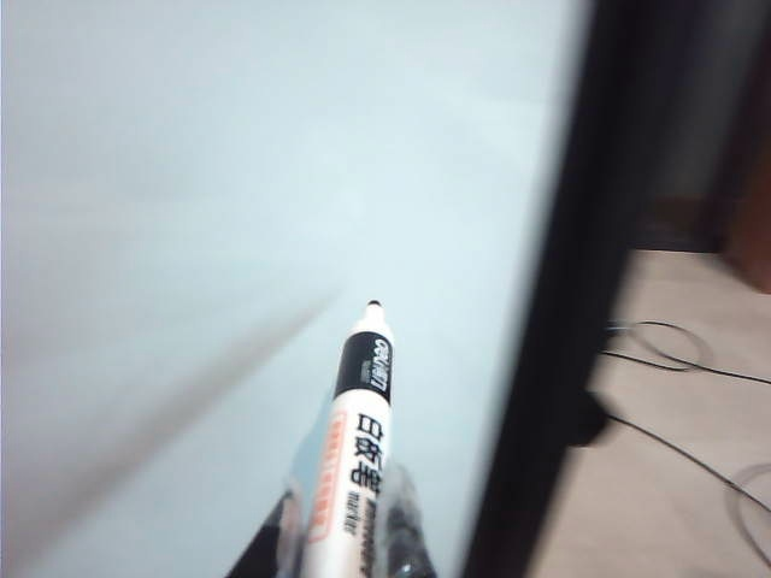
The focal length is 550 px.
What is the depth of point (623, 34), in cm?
17.0
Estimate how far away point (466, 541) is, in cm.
29.9
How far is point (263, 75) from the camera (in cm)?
17.0
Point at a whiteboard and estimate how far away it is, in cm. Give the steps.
Position in the image: (242, 181)
Endpoints: (7, 289), (523, 289)
Size in the image = 523 - 7 = 516 px
Physical size ≈ 19.0 cm
Depth = focal length * physical size / size in the image = 550 * 19.0 / 516 = 20.3 cm
